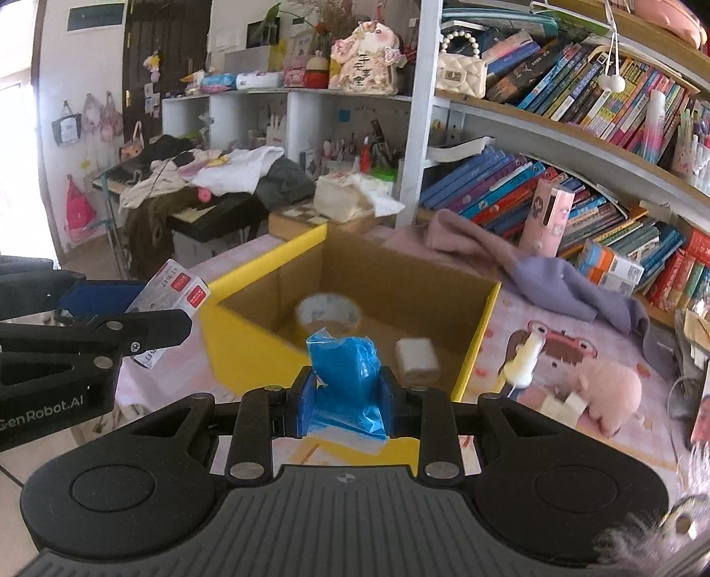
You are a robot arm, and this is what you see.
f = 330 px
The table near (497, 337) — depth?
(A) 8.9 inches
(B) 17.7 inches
B

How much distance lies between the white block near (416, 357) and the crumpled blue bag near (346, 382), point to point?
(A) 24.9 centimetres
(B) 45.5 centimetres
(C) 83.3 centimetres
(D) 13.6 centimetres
A

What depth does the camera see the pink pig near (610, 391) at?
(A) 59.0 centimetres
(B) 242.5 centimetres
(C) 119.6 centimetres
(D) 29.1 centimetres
D

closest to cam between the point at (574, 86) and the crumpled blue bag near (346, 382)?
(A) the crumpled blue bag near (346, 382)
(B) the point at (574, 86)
A

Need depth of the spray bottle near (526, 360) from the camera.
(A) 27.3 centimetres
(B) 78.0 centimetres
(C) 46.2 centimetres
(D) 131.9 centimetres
A

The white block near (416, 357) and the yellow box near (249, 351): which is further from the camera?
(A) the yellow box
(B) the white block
B

